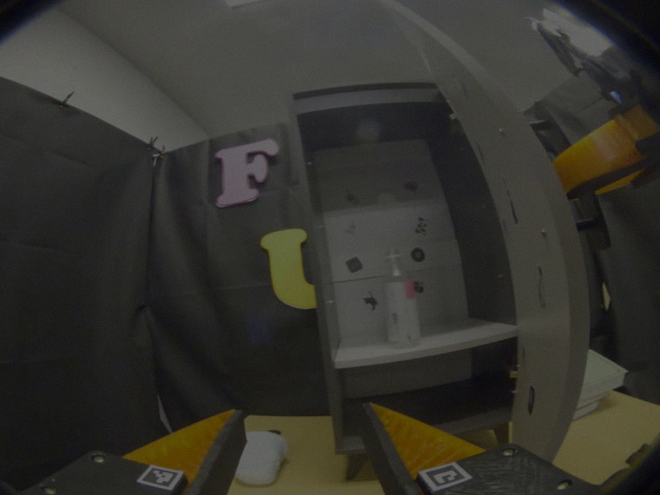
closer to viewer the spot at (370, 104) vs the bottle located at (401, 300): bottle located at (401, 300)
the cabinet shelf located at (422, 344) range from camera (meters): 0.490
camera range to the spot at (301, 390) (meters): 0.863
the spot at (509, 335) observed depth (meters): 0.428
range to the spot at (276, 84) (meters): 2.271
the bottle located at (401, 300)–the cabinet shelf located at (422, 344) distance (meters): 0.110
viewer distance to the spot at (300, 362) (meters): 0.884
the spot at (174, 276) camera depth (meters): 0.991
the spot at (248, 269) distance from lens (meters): 0.993
